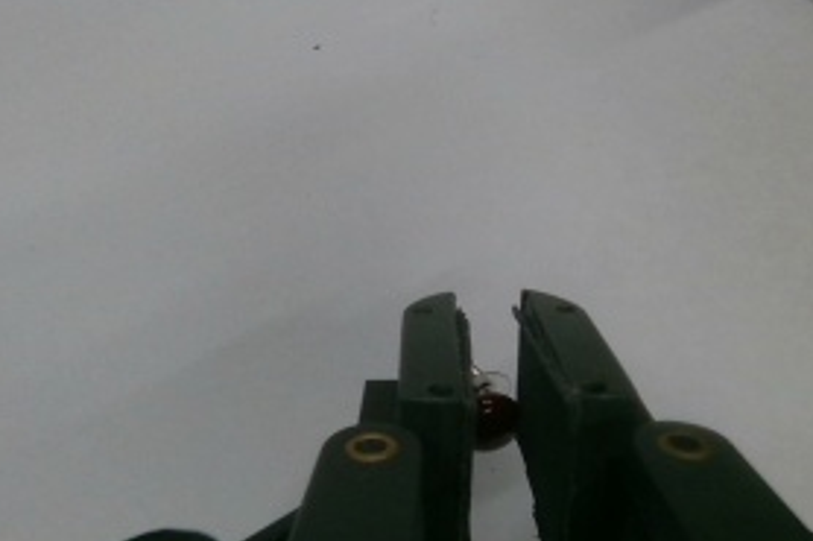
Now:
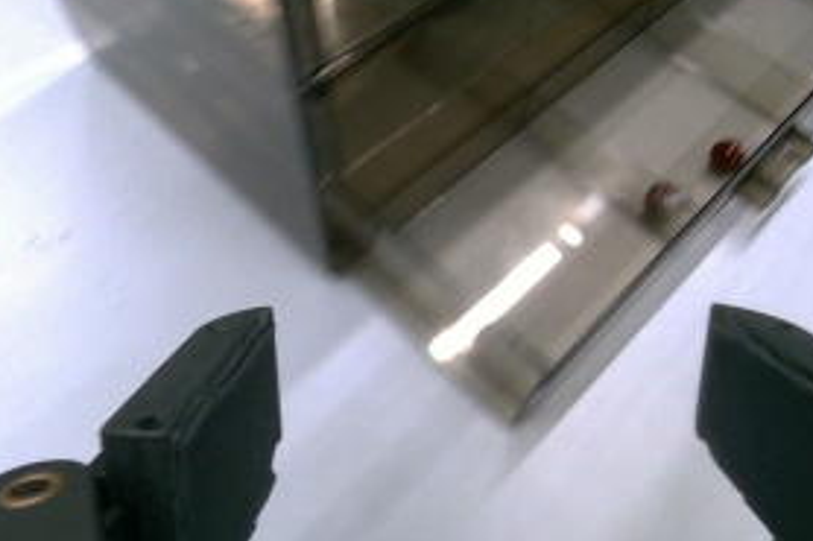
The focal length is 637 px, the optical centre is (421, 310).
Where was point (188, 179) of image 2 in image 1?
out of view
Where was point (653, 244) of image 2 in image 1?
out of view
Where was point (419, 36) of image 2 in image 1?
out of view
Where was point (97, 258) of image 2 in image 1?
out of view
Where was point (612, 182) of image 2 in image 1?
out of view
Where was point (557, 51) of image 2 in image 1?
out of view
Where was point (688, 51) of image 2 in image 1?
out of view
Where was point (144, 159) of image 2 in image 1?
out of view
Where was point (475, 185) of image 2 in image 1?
out of view
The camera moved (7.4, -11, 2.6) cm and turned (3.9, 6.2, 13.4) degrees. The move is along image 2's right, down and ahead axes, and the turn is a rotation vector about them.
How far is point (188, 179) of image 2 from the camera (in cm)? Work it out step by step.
In image 1: out of view, so can't triangulate
Depth by eye: about 20.2 cm
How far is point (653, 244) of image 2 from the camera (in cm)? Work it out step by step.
In image 1: out of view, so can't triangulate
Depth by eye: about 19.6 cm
